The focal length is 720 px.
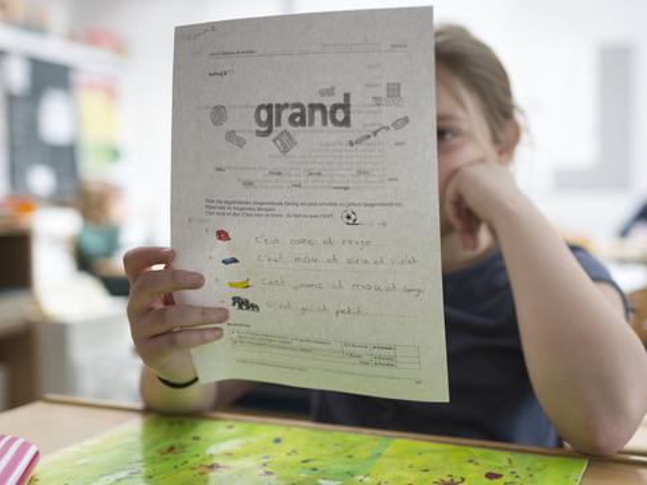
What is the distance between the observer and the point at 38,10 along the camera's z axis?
5663 mm

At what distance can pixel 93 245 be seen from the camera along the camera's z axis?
15.6 feet

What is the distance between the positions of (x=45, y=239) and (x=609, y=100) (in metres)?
4.52

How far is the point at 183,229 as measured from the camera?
735 mm

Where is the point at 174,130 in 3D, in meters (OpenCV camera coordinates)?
(-0.15, -0.11, 0.74)

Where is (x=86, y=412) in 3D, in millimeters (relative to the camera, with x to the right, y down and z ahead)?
(-299, 216, 933)

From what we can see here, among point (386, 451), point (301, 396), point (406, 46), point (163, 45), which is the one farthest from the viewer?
point (163, 45)

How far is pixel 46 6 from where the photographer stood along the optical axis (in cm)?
587

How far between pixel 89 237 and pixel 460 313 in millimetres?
4084

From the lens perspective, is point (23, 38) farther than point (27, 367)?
Yes

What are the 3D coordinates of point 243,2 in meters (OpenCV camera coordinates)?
(-0.70, -2.10, 6.36)

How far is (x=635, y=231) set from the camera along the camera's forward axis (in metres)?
4.79

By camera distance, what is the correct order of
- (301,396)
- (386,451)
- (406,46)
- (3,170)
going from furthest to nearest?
(3,170), (301,396), (386,451), (406,46)

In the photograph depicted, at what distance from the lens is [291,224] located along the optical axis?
69 cm

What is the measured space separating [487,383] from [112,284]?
117 inches

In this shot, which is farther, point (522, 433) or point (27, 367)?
point (27, 367)

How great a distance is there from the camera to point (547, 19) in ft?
18.7

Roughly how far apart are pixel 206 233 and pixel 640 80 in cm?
561

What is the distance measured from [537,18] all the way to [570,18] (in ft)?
0.86

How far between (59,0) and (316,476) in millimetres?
6502

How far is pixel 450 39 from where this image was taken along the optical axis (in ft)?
3.47

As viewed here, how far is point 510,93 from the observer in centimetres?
111

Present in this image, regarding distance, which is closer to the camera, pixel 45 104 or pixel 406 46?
pixel 406 46
